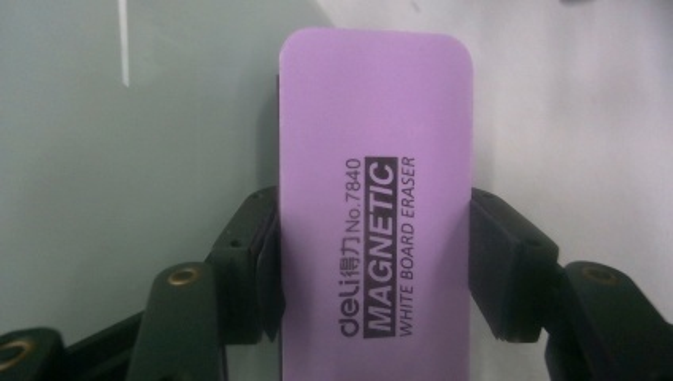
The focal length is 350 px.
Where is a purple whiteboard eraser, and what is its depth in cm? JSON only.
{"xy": [376, 84], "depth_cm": 8.0}
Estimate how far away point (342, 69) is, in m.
0.079
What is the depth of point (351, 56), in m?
0.080
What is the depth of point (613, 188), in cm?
14.3
